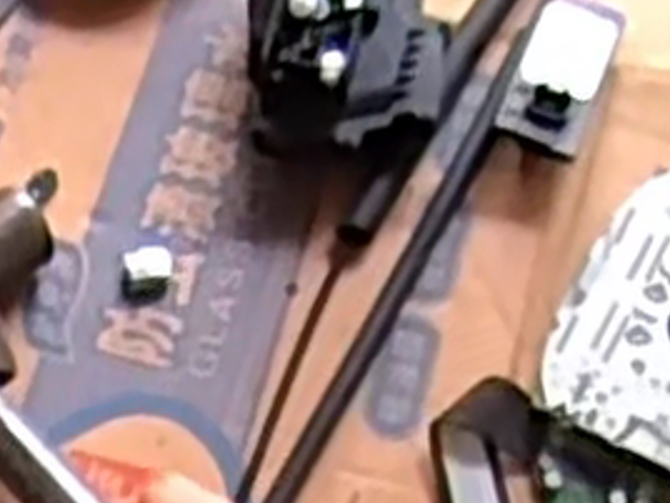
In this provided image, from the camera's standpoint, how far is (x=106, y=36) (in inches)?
32.85

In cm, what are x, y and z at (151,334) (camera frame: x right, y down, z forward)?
(-7.8, 3.5, 77.4)

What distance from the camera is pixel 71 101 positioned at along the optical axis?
2.693 feet

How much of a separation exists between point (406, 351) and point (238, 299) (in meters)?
0.075

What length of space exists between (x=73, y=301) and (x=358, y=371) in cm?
12.6

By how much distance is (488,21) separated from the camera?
0.835 m

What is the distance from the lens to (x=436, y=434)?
0.751 meters

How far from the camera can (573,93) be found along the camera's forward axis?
0.793 m

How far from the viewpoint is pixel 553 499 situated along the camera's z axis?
0.743 metres

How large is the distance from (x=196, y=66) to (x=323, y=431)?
0.605 feet

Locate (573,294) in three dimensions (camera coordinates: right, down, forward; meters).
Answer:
(0.100, 0.018, 0.771)

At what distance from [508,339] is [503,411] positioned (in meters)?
0.034

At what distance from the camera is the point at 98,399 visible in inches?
29.88

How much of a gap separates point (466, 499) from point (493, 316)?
3.24 inches

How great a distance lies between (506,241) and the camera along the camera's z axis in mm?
795

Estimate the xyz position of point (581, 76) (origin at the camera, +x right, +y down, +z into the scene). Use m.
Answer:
(0.108, -0.077, 0.803)

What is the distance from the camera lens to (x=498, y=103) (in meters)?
0.804
